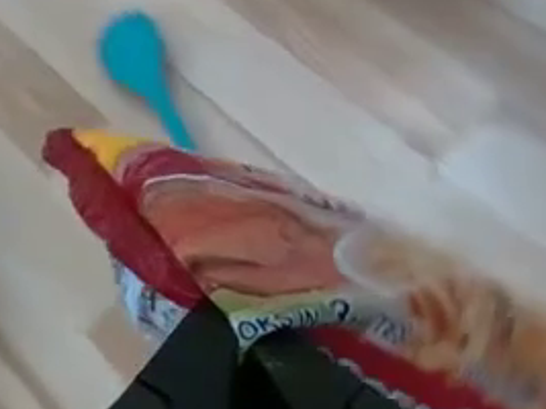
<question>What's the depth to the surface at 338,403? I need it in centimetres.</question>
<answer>approximately 7.0 centimetres</answer>
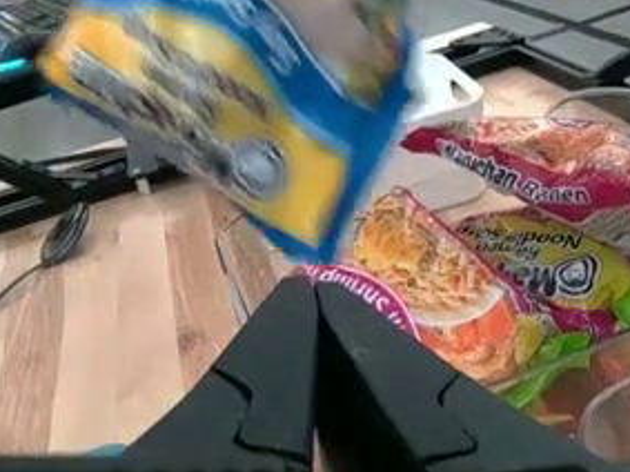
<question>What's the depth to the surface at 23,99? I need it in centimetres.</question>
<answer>approximately 115.4 centimetres</answer>
